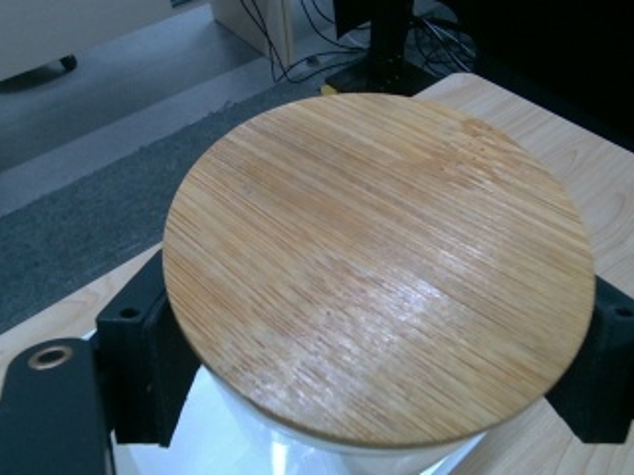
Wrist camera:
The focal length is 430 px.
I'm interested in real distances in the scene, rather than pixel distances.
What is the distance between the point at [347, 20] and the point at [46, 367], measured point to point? Looks like 135.5 cm.
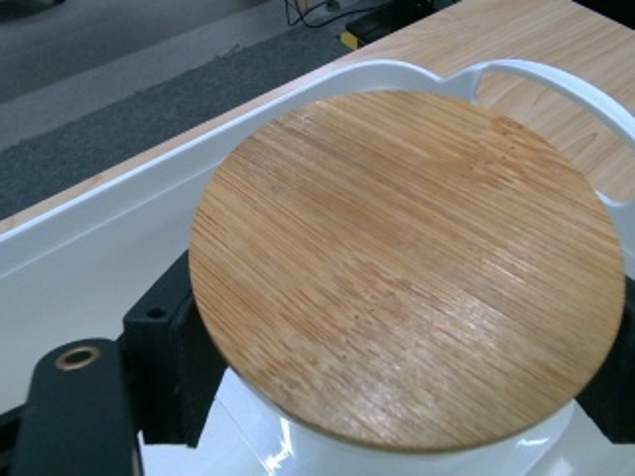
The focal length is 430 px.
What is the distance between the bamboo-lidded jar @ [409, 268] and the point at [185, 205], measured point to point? Looks like 14.0 cm.
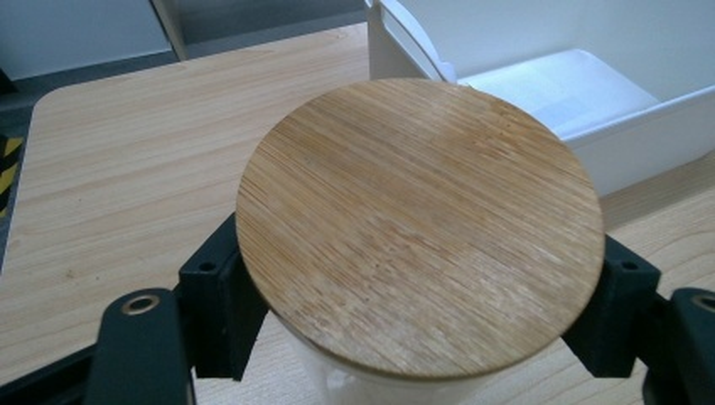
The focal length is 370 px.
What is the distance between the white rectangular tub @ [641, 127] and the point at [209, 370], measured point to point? Looks like 21.6 cm.
